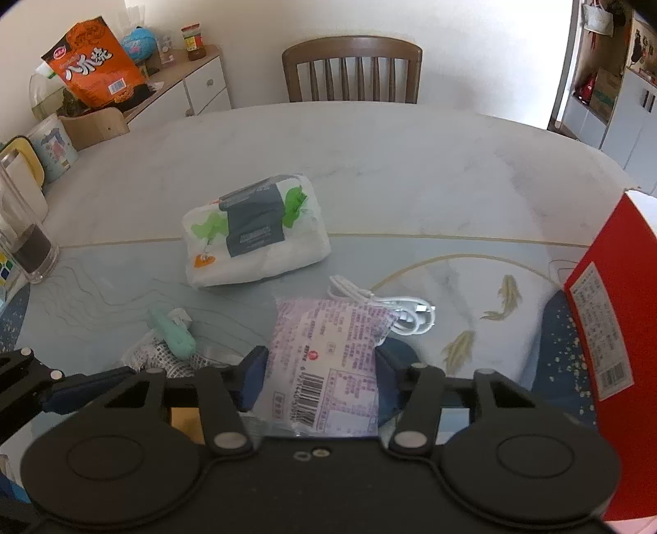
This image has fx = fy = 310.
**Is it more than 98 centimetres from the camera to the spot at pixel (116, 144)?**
nope

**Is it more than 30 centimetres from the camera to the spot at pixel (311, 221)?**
nope

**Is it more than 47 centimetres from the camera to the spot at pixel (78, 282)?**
nope

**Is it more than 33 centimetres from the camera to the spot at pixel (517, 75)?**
yep

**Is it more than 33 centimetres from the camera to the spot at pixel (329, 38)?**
yep

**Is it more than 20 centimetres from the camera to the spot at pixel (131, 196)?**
yep

